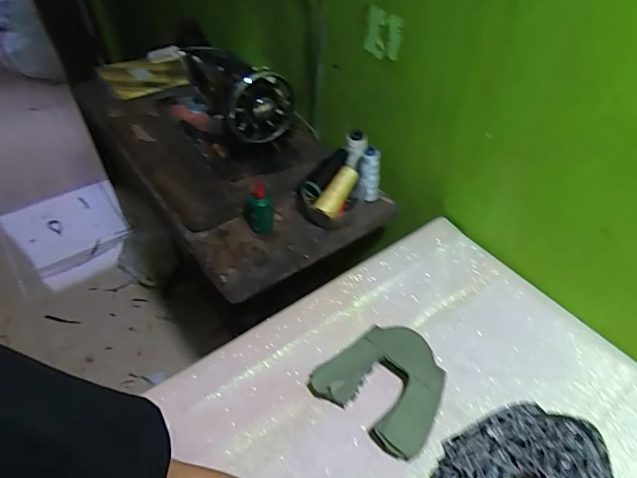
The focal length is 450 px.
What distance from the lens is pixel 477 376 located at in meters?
0.636

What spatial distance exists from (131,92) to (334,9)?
1.833 ft

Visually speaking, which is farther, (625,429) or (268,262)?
(268,262)

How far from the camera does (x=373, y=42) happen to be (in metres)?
0.850

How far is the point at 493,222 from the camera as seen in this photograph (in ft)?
2.683

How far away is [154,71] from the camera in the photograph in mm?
1207

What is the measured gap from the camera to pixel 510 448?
0.510 m

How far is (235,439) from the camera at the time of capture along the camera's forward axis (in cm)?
59.2

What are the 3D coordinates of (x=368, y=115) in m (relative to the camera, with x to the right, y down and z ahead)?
(0.112, -0.277, 1.009)

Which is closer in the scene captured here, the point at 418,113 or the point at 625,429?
the point at 625,429

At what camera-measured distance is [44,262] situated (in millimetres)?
1757

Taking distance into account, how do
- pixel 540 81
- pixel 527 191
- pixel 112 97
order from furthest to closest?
pixel 112 97
pixel 527 191
pixel 540 81

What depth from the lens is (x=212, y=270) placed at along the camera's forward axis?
2.598ft

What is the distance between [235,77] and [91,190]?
53.78 inches

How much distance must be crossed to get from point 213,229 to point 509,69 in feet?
1.870

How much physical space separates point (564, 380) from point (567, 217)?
0.792 ft

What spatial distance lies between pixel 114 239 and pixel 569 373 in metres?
1.621

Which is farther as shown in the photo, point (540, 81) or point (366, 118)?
point (366, 118)

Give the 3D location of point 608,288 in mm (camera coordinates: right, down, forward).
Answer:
(443, 76, 658)

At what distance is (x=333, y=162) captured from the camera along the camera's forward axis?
3.059 feet

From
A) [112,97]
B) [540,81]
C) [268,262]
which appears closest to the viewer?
[540,81]

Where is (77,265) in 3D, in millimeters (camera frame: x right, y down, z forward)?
(-867, 96, 1731)

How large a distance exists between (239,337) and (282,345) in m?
0.065
